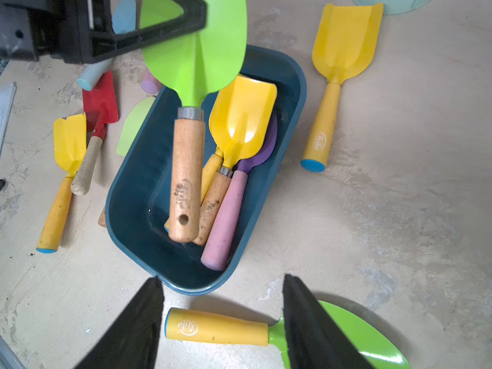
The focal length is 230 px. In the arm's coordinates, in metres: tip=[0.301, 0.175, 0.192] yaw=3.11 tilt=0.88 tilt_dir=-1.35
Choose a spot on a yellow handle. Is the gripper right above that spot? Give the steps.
Yellow handle: at (189, 324)
Spot straight below the gripper: (268, 273)
Offset right in the picture ≈ -0.078 m
Offset up in the picture ≈ -0.044 m
Picture right, in the arm's axes = (cos(yaw), sin(yaw)) = (cos(3.11), sin(3.11)) = (-1.000, 0.032)
Picture up, in the arm's axes = (-sin(yaw), cos(yaw)) = (-0.032, -1.000)
Move = offset right × picture right + offset up × picture up = -0.078 × (-1.000, 0.032) + (-0.044) × (-0.032, -1.000) = (0.079, 0.042) m
Goal = tip + move = (0.301, 0.175) + (0.079, 0.042) = (0.380, 0.217) m
Length of the move = √(0.079² + 0.042²) = 0.089 m
Lined up (within 0.02 m)? 0.089 ≥ 0.02, so no
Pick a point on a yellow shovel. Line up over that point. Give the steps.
Yellow shovel: at (346, 42)
Spot straight below the gripper: (268, 273)
Offset right in the picture ≈ 0.114 m
Offset up in the picture ≈ 0.247 m
Picture right, in the arm's axes = (cos(yaw), sin(yaw)) = (cos(3.11), sin(3.11)) = (-1.000, 0.032)
Picture up, in the arm's axes = (-sin(yaw), cos(yaw)) = (-0.032, -1.000)
Move = offset right × picture right + offset up × picture up = 0.114 × (-1.000, 0.032) + 0.247 × (-0.032, -1.000) = (-0.122, -0.243) m
Goal = tip + move = (0.301, 0.175) + (-0.122, -0.243) = (0.179, -0.068) m
Length of the move = √((-0.122)² + (-0.243)²) = 0.272 m
Lined up already (within 0.02 m)? 0.272 ≥ 0.02, so no
